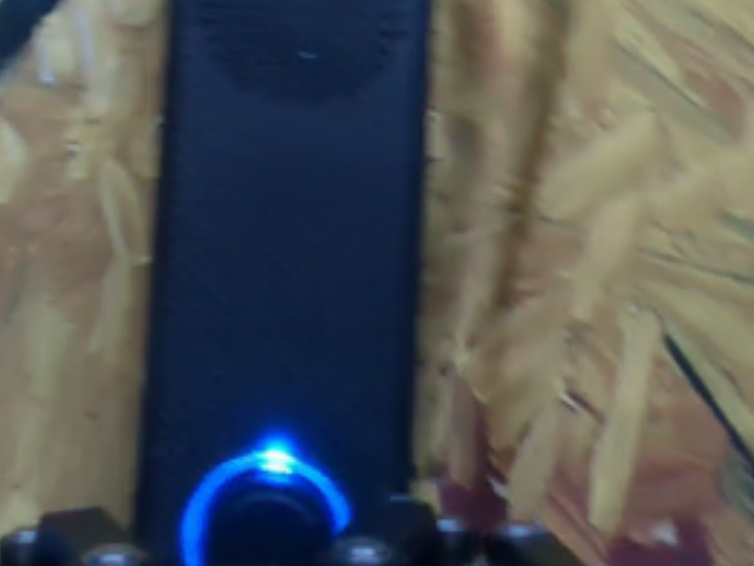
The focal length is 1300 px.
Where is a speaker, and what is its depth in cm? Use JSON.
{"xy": [299, 4], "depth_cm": 28.0}
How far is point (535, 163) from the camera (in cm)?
33.7
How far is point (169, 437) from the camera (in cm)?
27.5
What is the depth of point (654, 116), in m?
0.340
